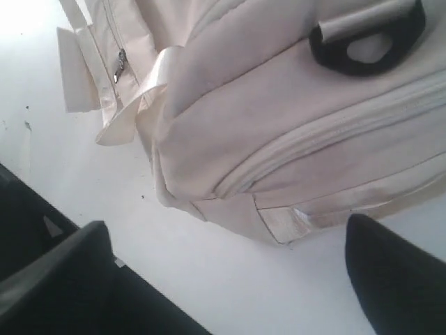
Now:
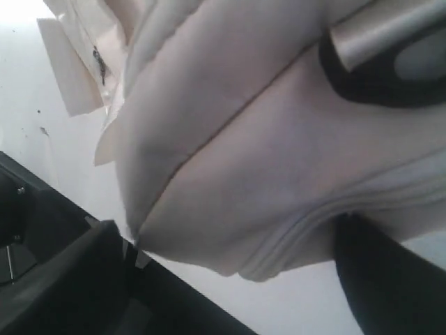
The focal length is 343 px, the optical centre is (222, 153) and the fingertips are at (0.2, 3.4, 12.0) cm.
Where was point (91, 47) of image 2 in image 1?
[117, 49]
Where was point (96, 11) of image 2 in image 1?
[132, 23]
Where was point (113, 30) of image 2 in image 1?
[145, 38]
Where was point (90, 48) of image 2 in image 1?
[116, 51]
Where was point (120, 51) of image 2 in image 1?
[149, 53]
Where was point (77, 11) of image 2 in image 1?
[110, 21]
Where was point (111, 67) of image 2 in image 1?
[134, 65]
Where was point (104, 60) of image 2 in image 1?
[129, 60]
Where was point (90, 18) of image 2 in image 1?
[124, 27]
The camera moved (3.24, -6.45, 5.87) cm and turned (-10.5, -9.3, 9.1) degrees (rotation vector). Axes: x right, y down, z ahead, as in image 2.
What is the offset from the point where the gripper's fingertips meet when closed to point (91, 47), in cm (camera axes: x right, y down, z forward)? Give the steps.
Same point in image 1: (117, 49)
Lens distortion: small
Without the rotation = (117, 49) rotated by (10.5, 9.3, -9.1) degrees = (150, -4)
Parallax in x = 150 - 91 = 59 px
Pixels from centre = 150 - 222 = -72 px
Depth = (focal length · move right - pixels from centre · move ahead) / parallax = (343 · 3.24 - (-72) · 5.87) / 59 = (1111.32 - (-422.64)) / 59 = 1533.96 / 59 = 26.0 cm
Right of the camera = (x - centre x) · depth / focal length = (91 - 222) · 26.0 / 343 = -9.9 cm
Down from the camera = (y - centre y) · depth / focal length = (47 - 153) · 26.0 / 343 = -8.0 cm
From the fingertips = (right, down, depth) - fingertips = (-9.9, -8.0, 26.0) - (0.2, 3.4, 12.0) = (-10.1, -11.4, 14.0) cm
Between the fingers? no
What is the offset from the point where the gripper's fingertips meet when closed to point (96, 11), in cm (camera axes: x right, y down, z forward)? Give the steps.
Same point in image 1: (132, 23)
Lens distortion: small
Without the rotation = (132, 23) rotated by (10.5, 9.3, -9.1) degrees = (159, -36)
Parallax in x = 159 - 96 = 63 px
Pixels from centre = 159 - 222 = -63 px
Depth = (focal length · move right - pixels from centre · move ahead) / parallax = (343 · 3.24 - (-63) · 5.87) / 63 = (1111.32 - (-369.81)) / 63 = 1481.13 / 63 = 23.5 cm
Right of the camera ≈ -8.5 cm
Down from the camera ≈ -9.6 cm
From the fingertips = (right, down, depth) - fingertips = (-8.5, -9.6, 23.5) - (0.2, 3.4, 12.0) = (-8.7, -13.0, 11.5) cm
Between the fingers? no
